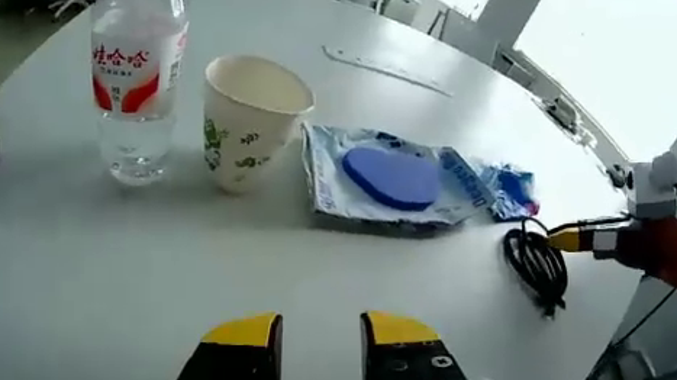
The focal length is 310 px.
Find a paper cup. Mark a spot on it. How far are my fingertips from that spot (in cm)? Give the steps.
Where the fingertips would meet: at (316, 299), depth ≈ 12.4 cm
Paper cup: at (260, 125), depth ≈ 17.2 cm
Forward = object depth − fingertip depth = 17.2 − 12.4 = 4.8 cm
Right of the fingertips ≈ -3.3 cm
Down from the fingertips ≈ -8.2 cm
Total distance = √(forward² + right² + down²) = √(4.8² + (-3.3)² + (-8.2)²) = 10.1 cm
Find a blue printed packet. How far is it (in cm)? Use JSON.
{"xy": [337, 196], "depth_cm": 24.5}
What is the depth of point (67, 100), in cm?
21.1
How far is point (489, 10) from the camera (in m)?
2.608
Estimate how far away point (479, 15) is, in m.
2.736
